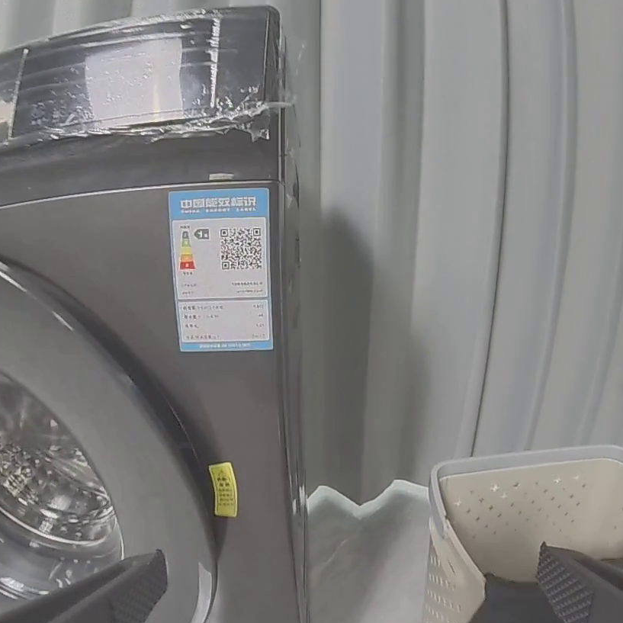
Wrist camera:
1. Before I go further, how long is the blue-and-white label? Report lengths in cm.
10.9 cm
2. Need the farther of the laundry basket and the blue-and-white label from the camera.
The laundry basket
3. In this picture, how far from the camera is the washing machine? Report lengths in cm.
23.9 cm
